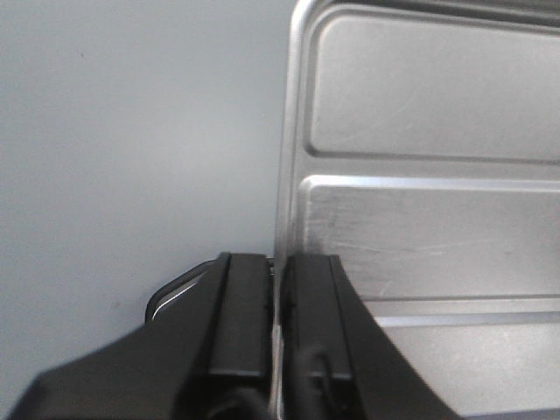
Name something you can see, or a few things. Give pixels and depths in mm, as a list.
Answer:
- grey floor [132, 157]: 964 mm
- tray [429, 175]: 139 mm

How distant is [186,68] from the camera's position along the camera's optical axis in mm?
976

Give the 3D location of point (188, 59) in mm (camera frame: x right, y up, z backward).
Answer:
(-183, 294, -976)

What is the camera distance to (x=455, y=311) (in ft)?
0.503

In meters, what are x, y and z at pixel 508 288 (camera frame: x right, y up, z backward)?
(0.085, -0.035, -0.154)

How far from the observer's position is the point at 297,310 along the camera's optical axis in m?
0.090

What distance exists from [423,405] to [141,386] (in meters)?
0.040

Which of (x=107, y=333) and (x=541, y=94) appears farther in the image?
(x=107, y=333)

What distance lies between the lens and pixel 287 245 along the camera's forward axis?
0.131 metres

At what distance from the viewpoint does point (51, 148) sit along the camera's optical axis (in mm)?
958

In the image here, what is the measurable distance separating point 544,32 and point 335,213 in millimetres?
85

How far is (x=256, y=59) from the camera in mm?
1000

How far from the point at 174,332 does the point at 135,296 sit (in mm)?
960

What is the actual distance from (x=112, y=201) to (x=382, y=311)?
0.903 metres

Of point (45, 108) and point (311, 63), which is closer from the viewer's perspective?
point (311, 63)

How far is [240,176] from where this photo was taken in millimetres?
996

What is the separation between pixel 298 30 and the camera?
12.5 centimetres

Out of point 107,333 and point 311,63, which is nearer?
point 311,63
